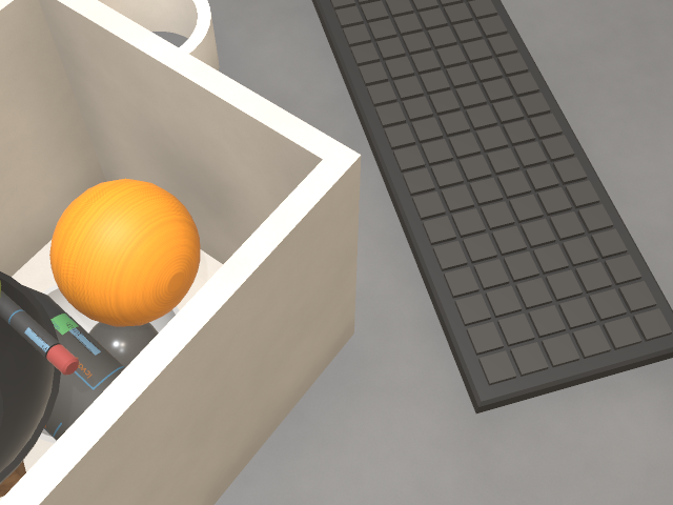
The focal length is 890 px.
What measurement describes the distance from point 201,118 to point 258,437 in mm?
171

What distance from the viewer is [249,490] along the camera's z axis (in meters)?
0.473

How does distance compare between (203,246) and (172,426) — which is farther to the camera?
(203,246)

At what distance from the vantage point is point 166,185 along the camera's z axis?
0.509 metres

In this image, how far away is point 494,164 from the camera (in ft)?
1.856

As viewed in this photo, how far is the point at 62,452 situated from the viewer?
30.9 cm

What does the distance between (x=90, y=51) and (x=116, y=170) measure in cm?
11.3

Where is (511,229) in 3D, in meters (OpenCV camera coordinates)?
(0.106, -0.014, 0.540)

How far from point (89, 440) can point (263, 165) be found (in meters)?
0.157

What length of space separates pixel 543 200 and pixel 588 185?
0.032 meters

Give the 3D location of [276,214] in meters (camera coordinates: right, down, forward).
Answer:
(-0.025, -0.016, 0.361)

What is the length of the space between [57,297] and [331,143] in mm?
216

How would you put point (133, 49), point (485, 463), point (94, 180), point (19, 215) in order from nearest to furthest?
point (133, 49), point (485, 463), point (19, 215), point (94, 180)

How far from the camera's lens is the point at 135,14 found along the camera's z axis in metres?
0.633

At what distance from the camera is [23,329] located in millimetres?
373

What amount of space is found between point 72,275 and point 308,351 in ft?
0.413

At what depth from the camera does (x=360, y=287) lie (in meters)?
0.538

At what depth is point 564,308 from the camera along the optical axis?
51.1 centimetres

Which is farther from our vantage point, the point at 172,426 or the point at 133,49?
the point at 133,49

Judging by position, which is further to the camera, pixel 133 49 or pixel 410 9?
pixel 410 9

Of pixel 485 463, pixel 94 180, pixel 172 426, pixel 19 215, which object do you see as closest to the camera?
pixel 172 426

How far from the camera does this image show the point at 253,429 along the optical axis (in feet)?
1.502

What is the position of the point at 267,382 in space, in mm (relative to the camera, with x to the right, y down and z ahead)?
(-34, 64, 435)
